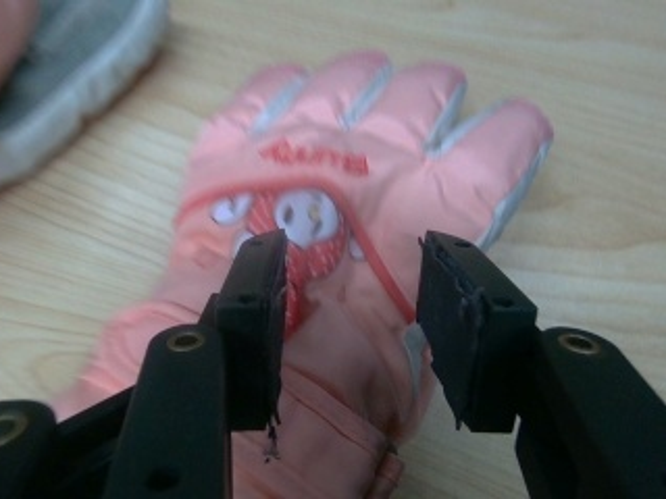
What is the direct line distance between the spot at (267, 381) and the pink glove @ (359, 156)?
9.5 centimeters

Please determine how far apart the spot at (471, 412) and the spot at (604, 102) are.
18.8 centimeters

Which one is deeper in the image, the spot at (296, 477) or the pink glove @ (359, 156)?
The pink glove @ (359, 156)

